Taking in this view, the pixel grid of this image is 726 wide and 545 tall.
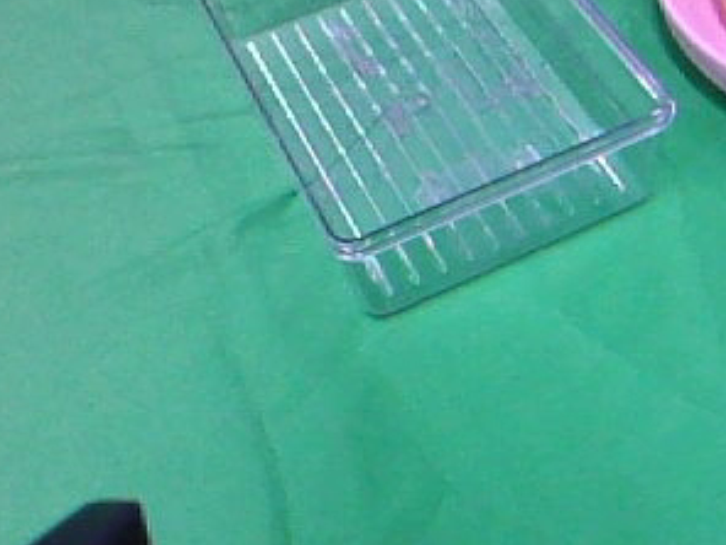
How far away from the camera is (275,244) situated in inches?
18.66

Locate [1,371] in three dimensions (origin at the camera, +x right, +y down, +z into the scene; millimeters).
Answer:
(-129, 36, 459)

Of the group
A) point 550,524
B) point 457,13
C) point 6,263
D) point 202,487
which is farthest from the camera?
point 457,13

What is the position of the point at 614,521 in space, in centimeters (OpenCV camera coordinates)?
(8.0, 7.9, 38.0)

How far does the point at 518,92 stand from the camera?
0.502 metres

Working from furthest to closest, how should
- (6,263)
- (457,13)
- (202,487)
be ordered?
1. (457,13)
2. (6,263)
3. (202,487)

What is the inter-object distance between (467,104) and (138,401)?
0.179 m

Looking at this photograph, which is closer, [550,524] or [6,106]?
[550,524]

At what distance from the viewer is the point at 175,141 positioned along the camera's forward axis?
20.38 inches

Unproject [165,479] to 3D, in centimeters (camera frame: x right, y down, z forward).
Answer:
(-6.5, 6.9, 41.8)

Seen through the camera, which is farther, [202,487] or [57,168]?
[57,168]

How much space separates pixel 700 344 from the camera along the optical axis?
414mm

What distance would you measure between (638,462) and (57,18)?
13.64 inches

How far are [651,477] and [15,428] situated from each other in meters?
0.220

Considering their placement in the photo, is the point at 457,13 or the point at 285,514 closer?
the point at 285,514

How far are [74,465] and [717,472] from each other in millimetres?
216

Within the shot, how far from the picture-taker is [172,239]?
48.4 centimetres

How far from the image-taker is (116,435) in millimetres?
433

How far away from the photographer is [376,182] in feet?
1.586

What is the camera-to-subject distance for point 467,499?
0.393m

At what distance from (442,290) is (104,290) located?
0.422ft

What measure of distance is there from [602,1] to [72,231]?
0.245 m

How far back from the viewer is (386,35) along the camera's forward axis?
0.537 meters
